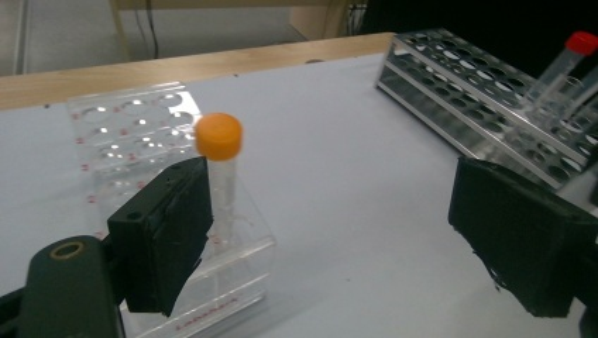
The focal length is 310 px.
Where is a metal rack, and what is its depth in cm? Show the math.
Position in the image: (453, 96)
Endpoints: (387, 54), (585, 164)
Size in the image = √((585 - 387)² + (164 - 54)²) = 227 px
Real size ≈ 23.4 cm
Depth = focal length · real size / size in the image = 310 · 23.4 / 227 = 32.0 cm
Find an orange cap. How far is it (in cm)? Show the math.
Position in the image: (219, 128)
Endpoints: (218, 113), (218, 159)
Size in the image = 159 - 113 = 46 px
Real size ≈ 2.1 cm
Depth = focal length · real size / size in the image = 310 · 2.1 / 46 = 14.2 cm
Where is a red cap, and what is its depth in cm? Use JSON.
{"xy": [581, 42], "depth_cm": 26.6}
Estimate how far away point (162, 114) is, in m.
0.211
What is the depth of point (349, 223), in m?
0.258
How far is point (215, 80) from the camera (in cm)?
37.2
